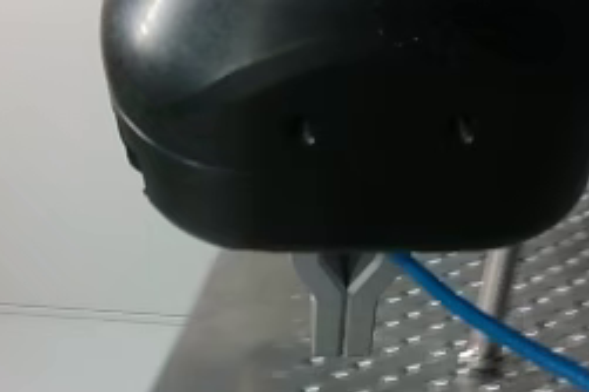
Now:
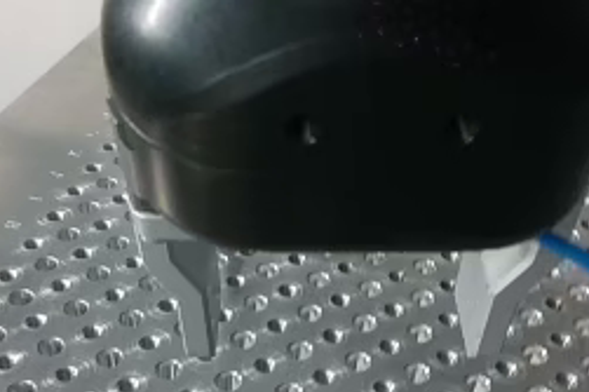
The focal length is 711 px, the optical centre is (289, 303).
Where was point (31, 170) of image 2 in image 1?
[268, 316]
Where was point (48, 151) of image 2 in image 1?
[273, 296]
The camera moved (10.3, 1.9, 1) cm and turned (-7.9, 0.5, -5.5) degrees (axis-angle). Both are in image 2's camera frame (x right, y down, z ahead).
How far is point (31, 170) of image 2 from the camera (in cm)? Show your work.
In image 1: (268, 316)
Lens distortion: small
With the camera's turn undone = (268, 316) rotated by (7.9, -0.5, 5.5) degrees = (265, 215)
Disparity in x = 265 - 31 = 234 px
Pixels from centre = 265 - 289 = -24 px
Depth = (focal length * move right - pixels from centre * move ahead) / disparity = (711 * 10.3 - (-24) * 1) / 234 = (7323.3 - (-24)) / 234 = 7347.3 / 234 = 31.4 cm
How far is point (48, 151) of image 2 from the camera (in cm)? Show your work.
In image 1: (273, 296)
Lens distortion: small
With the camera's turn undone = (273, 296) rotated by (7.9, -0.5, 5.5) degrees = (272, 196)
Disparity in x = 272 - 48 = 224 px
Pixels from centre = 272 - 289 = -17 px
Depth = (focal length * move right - pixels from centre * move ahead) / disparity = (711 * 10.3 - (-17) * 1) / 224 = (7323.3 - (-17)) / 224 = 7340.3 / 224 = 32.8 cm
